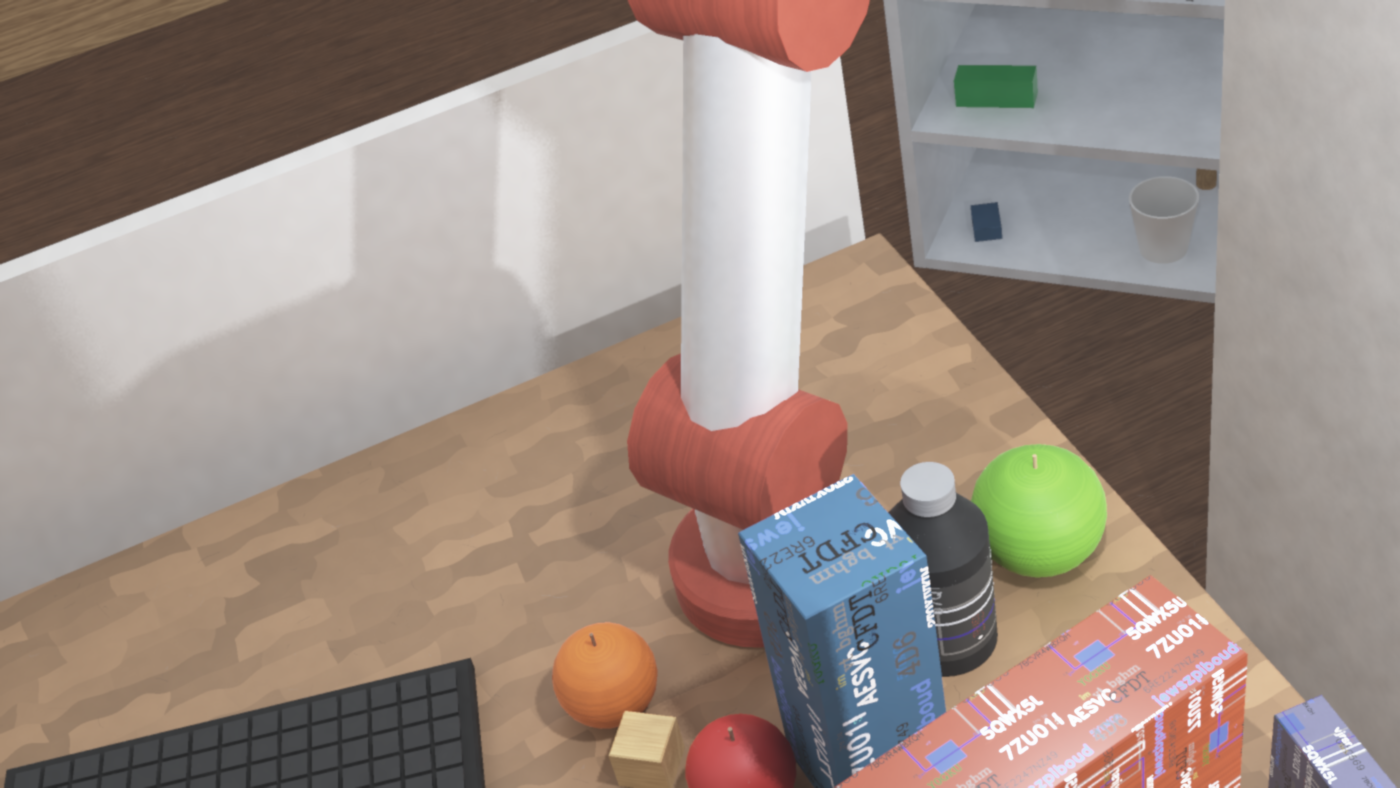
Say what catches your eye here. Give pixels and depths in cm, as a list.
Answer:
- block [647,750]: 103.0 cm
- box [844,629]: 89.0 cm

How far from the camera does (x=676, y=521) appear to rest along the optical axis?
120.1 centimetres

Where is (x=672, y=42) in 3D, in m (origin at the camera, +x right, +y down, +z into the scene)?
(-0.020, -0.251, 1.278)

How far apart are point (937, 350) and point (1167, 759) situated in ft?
2.033

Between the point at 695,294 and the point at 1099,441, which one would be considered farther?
the point at 1099,441

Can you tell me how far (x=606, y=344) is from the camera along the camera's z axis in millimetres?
1419

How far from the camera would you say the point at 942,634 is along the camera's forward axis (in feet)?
3.422

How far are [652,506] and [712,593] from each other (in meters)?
0.127

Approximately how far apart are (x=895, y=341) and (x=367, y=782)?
489mm

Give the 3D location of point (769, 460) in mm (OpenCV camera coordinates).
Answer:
(39, 37, 1005)

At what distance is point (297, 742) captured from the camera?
1097 millimetres

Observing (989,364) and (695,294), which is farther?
(989,364)

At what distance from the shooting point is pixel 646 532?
119.9cm

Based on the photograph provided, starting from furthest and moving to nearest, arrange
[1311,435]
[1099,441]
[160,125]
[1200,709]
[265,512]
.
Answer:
[160,125]
[1099,441]
[1311,435]
[265,512]
[1200,709]

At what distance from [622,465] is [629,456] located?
184 mm

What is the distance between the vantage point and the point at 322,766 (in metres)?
1.081

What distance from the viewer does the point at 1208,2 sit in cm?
197.5

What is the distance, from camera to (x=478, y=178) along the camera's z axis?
1.279 metres
